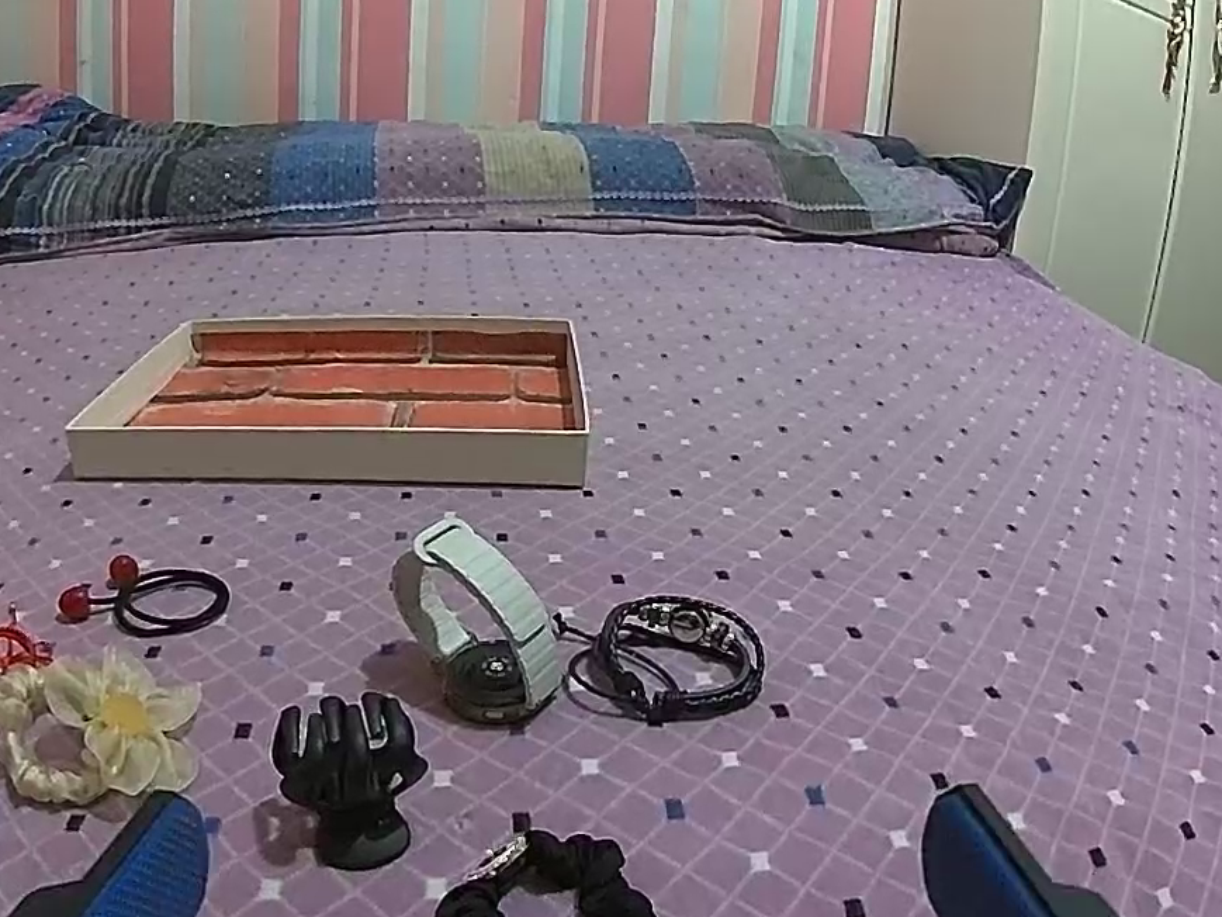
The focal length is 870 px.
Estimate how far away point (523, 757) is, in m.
0.32
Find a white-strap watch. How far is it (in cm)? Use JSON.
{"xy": [505, 677], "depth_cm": 34.6}
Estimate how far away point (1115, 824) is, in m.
0.28
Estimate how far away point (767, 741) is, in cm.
32.9
